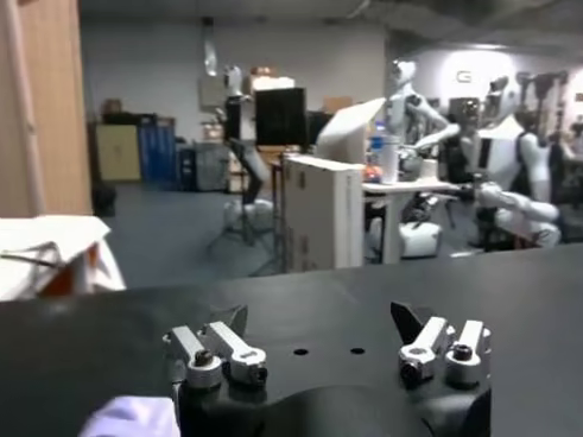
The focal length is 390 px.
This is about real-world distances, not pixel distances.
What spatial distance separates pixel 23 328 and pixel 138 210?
15.674 feet

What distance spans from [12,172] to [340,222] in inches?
60.93

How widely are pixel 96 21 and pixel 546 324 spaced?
26.670 ft

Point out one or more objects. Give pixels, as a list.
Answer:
- shirt (134, 416)

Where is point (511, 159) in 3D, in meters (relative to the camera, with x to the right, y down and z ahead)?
(1.119, -0.298, 1.934)

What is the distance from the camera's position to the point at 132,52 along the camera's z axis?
6919mm

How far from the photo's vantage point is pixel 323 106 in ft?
22.226

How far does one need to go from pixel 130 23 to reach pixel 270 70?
8.416 feet

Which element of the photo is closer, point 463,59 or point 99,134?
point 463,59

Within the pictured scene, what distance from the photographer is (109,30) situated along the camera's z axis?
6.841 m

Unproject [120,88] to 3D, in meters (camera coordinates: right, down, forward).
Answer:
(-3.054, -2.322, 7.063)

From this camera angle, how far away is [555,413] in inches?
12.64

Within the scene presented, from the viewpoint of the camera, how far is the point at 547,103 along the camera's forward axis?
2.299 metres

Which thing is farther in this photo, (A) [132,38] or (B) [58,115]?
(A) [132,38]

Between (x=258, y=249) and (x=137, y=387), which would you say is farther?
(x=258, y=249)

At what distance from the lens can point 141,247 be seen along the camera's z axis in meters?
3.491

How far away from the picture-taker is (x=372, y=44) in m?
6.580

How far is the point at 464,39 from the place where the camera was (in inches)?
242.41
